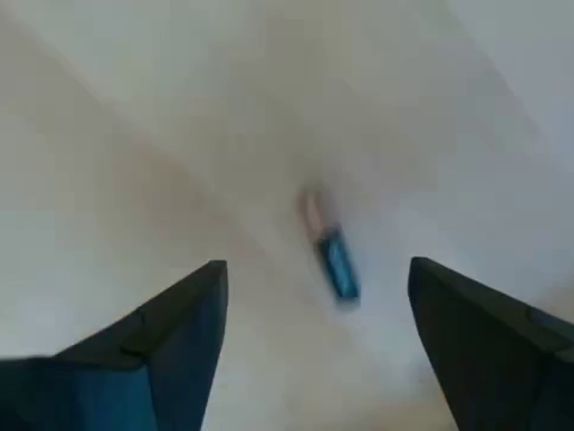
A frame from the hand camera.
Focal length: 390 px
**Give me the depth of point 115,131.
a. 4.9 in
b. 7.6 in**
a.

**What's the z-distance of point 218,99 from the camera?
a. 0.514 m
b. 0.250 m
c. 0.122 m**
c.

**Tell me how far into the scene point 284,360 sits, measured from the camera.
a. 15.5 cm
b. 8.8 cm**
a.

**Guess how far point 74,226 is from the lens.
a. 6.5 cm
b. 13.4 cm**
b.

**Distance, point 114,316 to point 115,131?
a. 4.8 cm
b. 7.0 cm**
b.

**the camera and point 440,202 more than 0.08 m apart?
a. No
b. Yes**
b.

